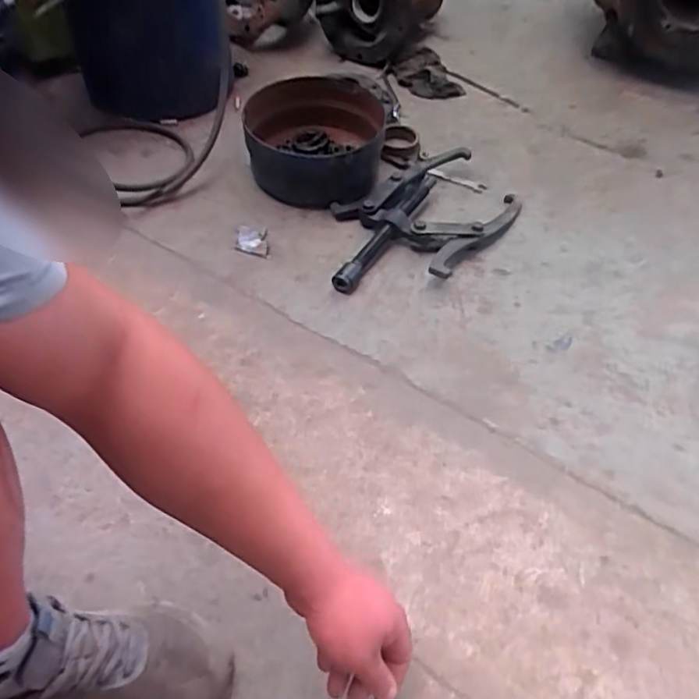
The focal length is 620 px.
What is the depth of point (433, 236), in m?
1.051
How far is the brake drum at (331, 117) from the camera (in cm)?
117.7
